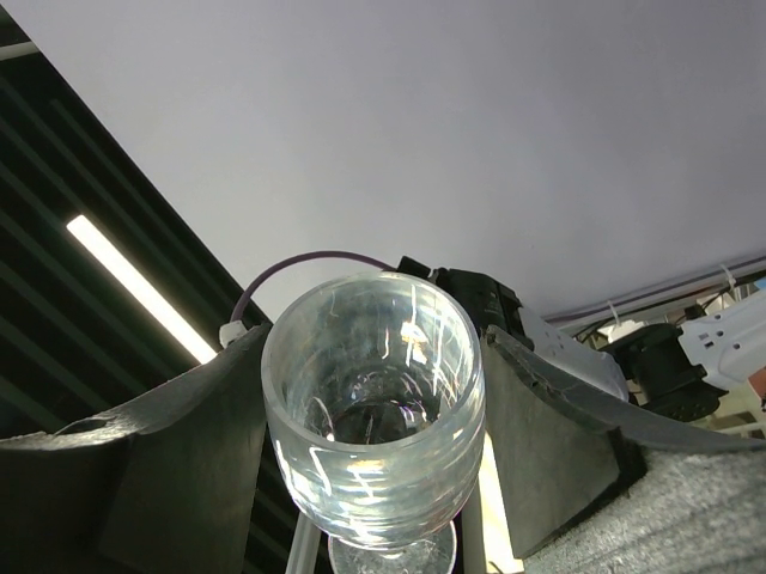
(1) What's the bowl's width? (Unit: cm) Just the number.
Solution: 6.0
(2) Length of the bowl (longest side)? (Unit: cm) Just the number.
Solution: 8.6
